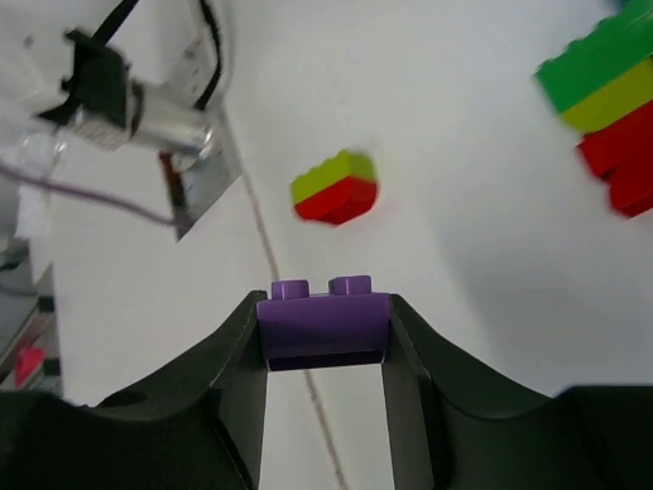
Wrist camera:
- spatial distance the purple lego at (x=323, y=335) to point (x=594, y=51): 216 mm
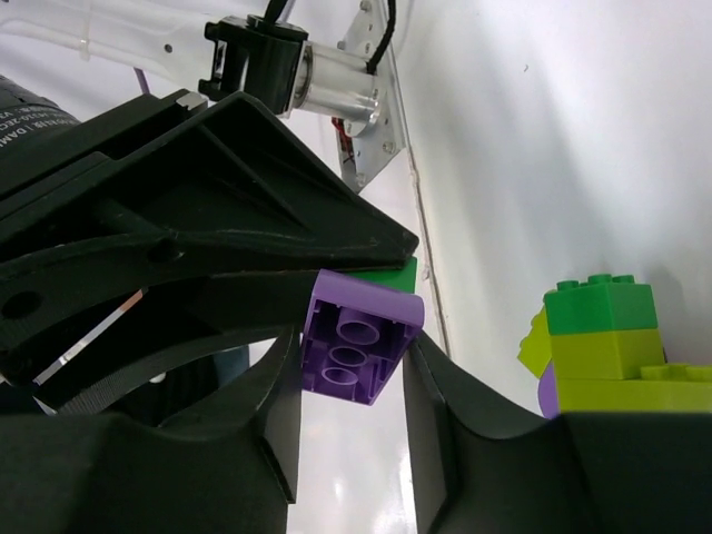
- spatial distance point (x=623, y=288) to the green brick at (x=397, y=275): 101 mm
